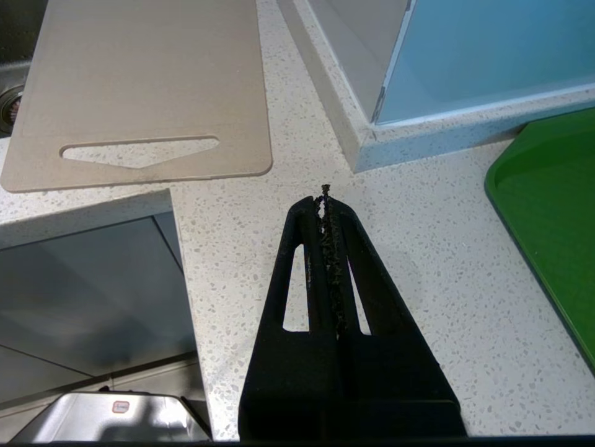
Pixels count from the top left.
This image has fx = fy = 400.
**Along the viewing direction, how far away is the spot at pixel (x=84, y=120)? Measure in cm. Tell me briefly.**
Close to 36.9 cm.

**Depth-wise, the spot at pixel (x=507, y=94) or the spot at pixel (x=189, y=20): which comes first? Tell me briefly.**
Should be the spot at pixel (x=507, y=94).

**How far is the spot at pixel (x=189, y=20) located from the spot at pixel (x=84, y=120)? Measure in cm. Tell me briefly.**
Around 17.2 cm, point to point.

